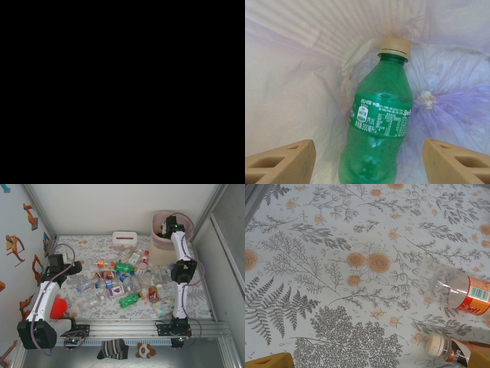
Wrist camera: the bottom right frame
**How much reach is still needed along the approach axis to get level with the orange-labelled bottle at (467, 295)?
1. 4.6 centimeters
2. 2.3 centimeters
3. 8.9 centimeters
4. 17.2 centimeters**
4. 17.2 centimeters

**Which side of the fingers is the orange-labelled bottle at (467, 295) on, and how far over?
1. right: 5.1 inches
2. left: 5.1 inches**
1. right: 5.1 inches

